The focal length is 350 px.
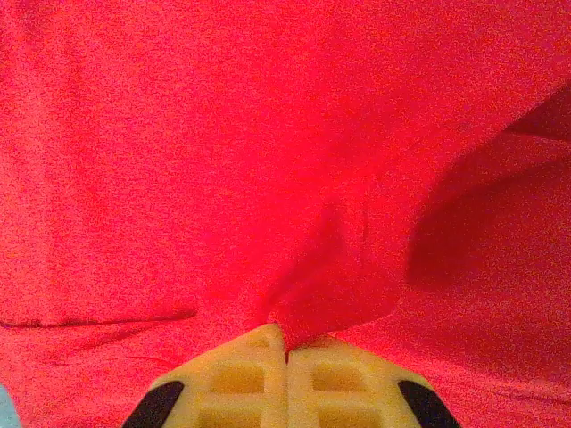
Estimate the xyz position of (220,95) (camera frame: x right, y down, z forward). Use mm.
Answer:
(-24, -41, 124)

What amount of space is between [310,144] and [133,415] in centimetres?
9.2

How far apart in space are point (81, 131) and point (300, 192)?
10.9 cm

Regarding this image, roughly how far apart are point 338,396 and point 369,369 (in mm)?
12

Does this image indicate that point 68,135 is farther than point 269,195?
Yes

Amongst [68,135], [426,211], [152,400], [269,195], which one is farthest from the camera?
[68,135]

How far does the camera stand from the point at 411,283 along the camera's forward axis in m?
0.121

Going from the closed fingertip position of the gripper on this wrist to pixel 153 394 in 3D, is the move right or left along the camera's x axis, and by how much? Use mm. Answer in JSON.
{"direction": "left", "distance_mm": 24}

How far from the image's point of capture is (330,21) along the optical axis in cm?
9.8

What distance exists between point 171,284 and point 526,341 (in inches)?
6.14

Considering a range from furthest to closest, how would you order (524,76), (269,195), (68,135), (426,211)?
1. (68,135)
2. (269,195)
3. (426,211)
4. (524,76)

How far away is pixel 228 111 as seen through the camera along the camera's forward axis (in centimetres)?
12.6

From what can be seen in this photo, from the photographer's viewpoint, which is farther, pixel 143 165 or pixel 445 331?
pixel 143 165

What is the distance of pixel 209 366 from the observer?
6.9cm

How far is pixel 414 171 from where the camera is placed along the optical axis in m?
0.106

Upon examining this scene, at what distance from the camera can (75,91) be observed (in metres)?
0.153

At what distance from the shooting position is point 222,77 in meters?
0.120

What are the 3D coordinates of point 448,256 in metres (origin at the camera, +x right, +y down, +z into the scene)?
(0.052, 0.015, 0.114)

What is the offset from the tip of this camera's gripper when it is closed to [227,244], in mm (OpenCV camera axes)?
(-28, -20, 62)

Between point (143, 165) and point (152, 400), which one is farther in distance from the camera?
point (143, 165)

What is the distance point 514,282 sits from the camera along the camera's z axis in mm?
107

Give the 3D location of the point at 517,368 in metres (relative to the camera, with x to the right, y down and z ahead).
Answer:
(0.075, 0.052, 0.114)

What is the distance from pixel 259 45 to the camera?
109 millimetres

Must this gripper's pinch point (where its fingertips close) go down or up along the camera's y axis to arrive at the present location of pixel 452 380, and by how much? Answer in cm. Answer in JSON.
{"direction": "down", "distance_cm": 2.7}

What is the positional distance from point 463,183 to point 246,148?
0.074 meters

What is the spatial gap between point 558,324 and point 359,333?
64 millimetres

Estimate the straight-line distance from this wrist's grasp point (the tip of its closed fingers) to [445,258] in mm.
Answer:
59
